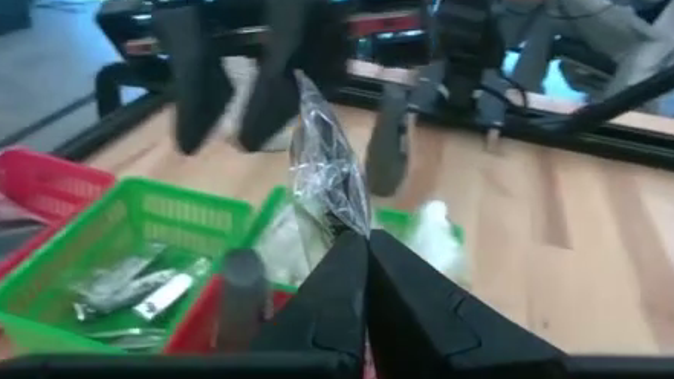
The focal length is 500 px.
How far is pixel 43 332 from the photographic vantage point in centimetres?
26.7

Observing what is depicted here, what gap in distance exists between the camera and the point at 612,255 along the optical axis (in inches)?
18.25

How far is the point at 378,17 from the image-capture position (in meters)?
0.232

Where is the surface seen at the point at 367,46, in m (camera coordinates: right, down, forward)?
(0.017, -0.080, 0.272)

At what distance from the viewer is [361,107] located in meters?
0.685

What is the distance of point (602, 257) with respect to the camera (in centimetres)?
46.0

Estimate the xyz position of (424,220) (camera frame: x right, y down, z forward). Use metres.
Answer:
(0.060, 0.021, 0.344)

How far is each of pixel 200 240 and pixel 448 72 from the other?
39.7cm

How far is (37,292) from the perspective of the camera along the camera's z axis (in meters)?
0.313

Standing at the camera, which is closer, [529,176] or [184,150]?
[184,150]

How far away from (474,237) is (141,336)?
0.298 metres

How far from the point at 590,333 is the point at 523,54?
2.131m

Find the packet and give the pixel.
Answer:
(330,165)

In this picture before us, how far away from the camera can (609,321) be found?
39.5 cm

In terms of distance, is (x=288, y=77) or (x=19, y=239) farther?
(x=19, y=239)

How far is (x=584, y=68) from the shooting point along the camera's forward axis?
220.6 cm

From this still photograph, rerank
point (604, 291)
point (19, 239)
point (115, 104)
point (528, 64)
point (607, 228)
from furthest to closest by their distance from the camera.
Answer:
point (528, 64) > point (115, 104) > point (607, 228) > point (604, 291) > point (19, 239)

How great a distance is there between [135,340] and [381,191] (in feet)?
0.888
